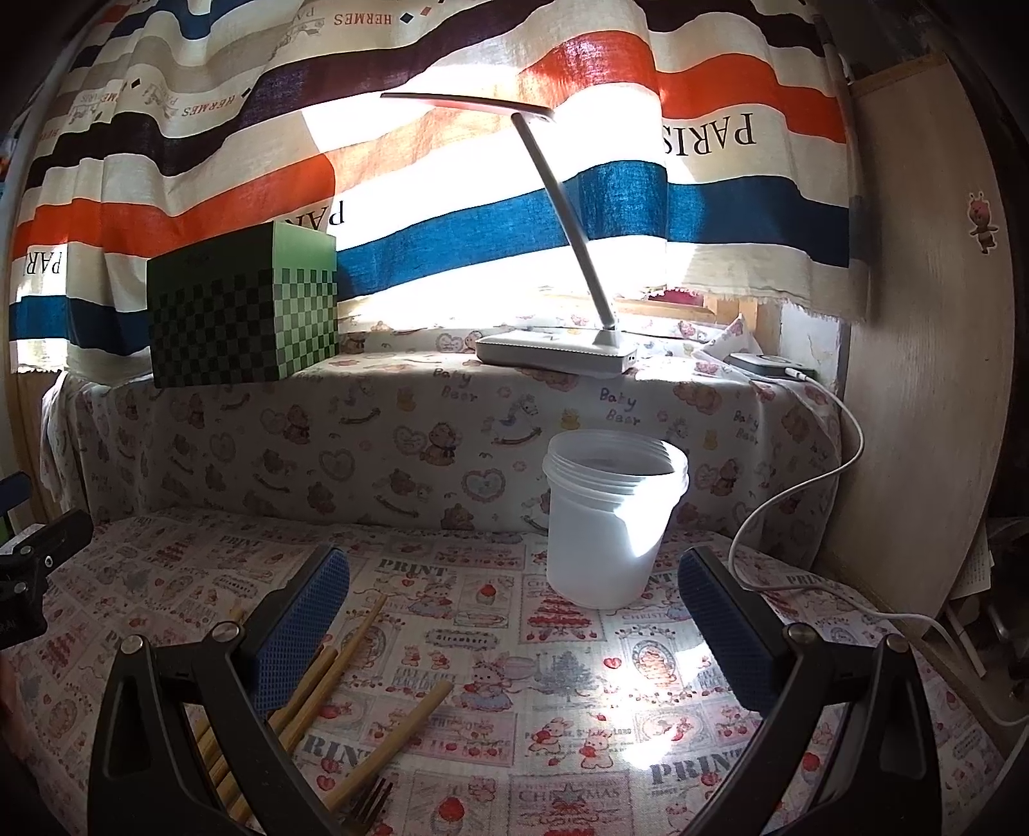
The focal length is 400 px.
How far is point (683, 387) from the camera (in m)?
0.306
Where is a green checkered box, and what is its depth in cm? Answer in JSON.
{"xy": [242, 309], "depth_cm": 25.4}
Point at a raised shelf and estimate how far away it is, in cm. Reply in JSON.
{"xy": [386, 412], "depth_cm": 30.8}
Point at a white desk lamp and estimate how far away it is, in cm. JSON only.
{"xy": [560, 351], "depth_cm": 29.7}
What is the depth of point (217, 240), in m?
0.230
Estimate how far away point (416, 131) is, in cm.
33.8
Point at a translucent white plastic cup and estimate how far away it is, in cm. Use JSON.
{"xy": [608, 521], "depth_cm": 22.2}
